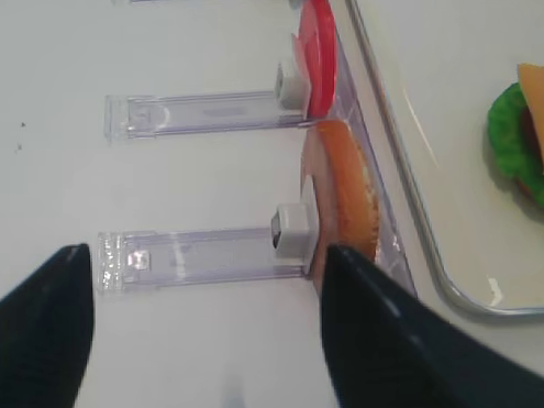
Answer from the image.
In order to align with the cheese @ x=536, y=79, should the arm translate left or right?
right
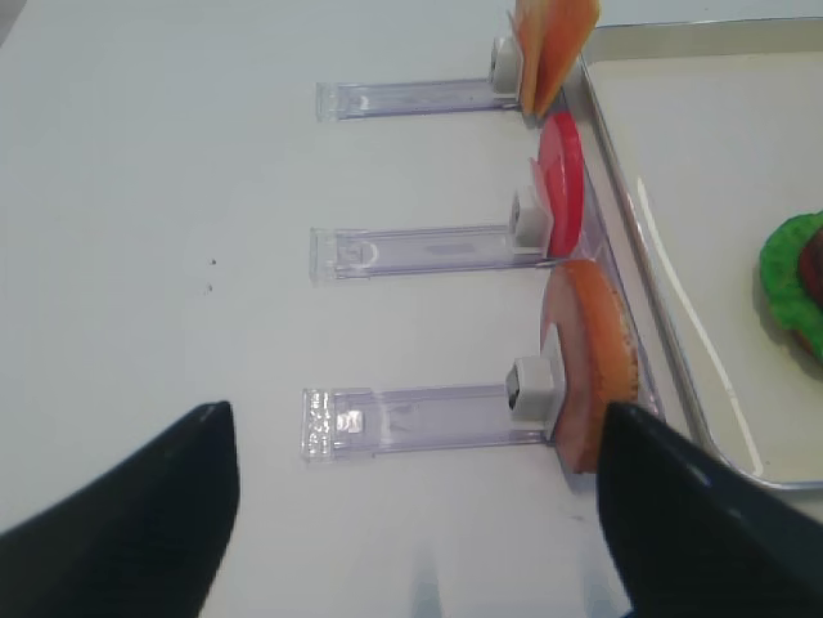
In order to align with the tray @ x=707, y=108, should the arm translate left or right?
right
